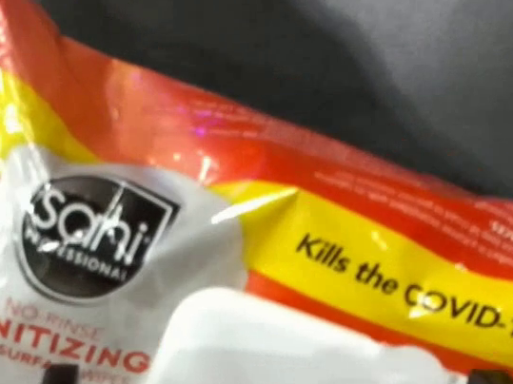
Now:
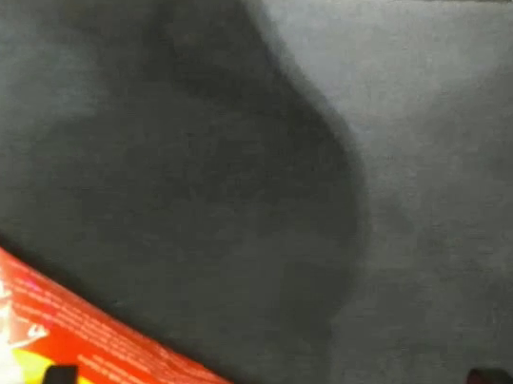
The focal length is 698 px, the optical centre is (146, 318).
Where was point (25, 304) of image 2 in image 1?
[213, 127]
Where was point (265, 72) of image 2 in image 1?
out of view
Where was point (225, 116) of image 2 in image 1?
out of view
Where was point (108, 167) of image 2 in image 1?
out of view
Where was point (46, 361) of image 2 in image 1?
[266, 190]
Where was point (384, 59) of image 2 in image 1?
out of view
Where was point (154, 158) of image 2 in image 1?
out of view
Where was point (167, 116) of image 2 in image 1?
out of view
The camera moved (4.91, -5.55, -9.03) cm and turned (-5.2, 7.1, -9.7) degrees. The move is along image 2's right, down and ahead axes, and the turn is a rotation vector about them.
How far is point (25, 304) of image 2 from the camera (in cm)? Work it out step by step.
Match in image 1: (213, 127)
Lens distortion: small
With the camera's turn undone = (213, 127) rotated by (5.2, -7.1, 9.7) degrees = (165, 66)
Disparity in y = 66 − 304 = -238 px
Pixels from centre = 66 − 318 = -252 px
Depth = (focal length × move down − pixels from centre × move ahead) ÷ disparity = (698 × (-5.55) − (-252) × (-9.03)) ÷ (-238) = (-3873.9 − 2275.56) ÷ (-238) = -6149.46 ÷ (-238) = 25.8 cm
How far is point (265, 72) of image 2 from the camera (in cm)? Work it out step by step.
Match in image 1: out of view, so can't triangulate
Estimated depth ≈ 25.9 cm
